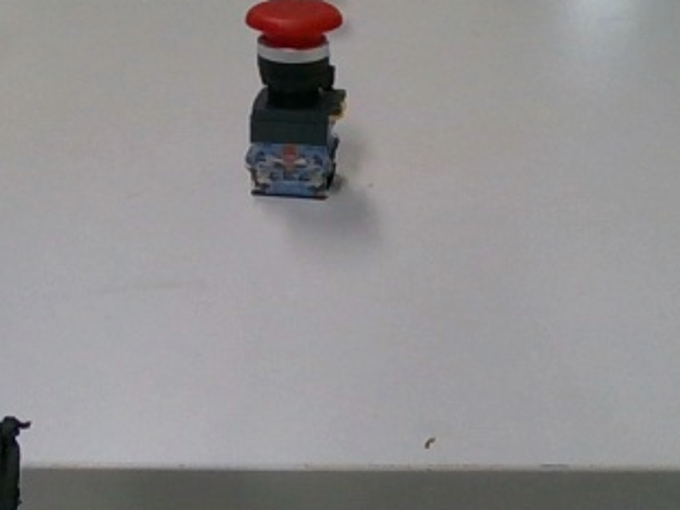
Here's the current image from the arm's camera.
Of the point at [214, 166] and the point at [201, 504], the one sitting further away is the point at [214, 166].
